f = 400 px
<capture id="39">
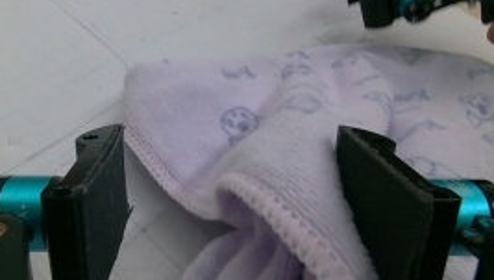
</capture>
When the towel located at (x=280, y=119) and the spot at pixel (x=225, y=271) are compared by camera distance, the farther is the towel located at (x=280, y=119).
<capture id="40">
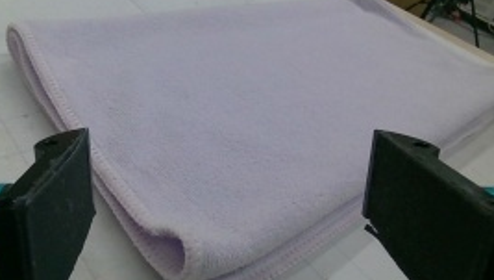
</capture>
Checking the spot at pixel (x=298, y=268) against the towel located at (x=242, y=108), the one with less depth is the spot at pixel (x=298, y=268).
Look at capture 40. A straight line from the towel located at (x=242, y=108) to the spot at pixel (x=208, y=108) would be 0.9 inches long.
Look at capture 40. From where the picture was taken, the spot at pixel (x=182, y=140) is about 7.6 inches away.
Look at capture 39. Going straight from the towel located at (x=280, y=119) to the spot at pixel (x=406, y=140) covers 2.7 inches.
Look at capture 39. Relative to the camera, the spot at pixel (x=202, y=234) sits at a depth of 6.6 inches.
